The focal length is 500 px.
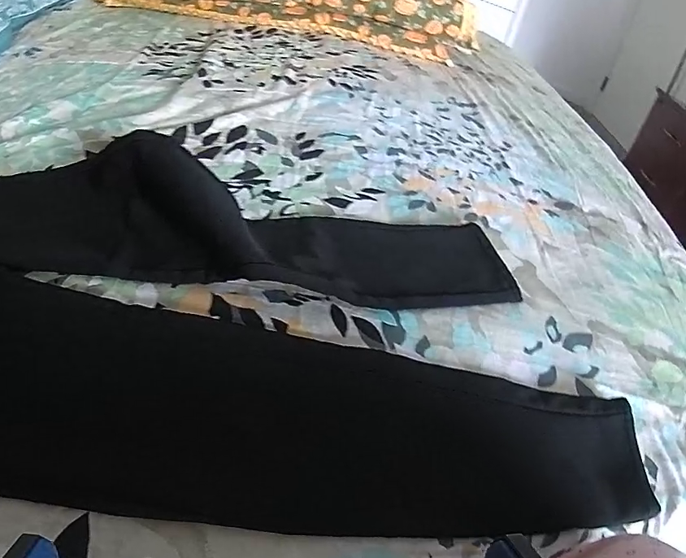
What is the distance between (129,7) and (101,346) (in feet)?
4.036

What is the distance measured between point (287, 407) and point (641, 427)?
0.366 meters

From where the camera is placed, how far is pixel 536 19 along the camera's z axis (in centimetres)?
256.0

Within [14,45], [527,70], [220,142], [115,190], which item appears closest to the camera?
[115,190]

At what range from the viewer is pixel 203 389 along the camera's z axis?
1.142ft

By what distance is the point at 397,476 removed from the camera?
33.2cm

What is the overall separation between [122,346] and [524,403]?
0.339 metres

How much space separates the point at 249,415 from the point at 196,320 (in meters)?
0.100

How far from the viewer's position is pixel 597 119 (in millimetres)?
2954

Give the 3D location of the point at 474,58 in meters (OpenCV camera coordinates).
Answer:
(0.374, -0.624, 1.273)

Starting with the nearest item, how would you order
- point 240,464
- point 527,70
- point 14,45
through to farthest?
point 240,464 → point 14,45 → point 527,70

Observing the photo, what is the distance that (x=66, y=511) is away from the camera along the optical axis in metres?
0.261

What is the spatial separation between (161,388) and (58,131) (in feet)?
1.676

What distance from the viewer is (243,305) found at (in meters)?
0.431

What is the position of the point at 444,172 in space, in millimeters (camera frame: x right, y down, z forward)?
(148, -157, 711)

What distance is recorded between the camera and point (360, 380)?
0.386 m

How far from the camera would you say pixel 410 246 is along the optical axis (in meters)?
0.546

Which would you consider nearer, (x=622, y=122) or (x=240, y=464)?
(x=240, y=464)

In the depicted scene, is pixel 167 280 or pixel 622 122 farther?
pixel 622 122

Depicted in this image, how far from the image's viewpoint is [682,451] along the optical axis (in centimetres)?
42.2

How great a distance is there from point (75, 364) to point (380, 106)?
68.3 cm

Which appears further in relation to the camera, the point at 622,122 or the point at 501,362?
the point at 622,122

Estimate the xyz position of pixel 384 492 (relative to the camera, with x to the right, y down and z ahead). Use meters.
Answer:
(0.032, 0.144, 0.320)
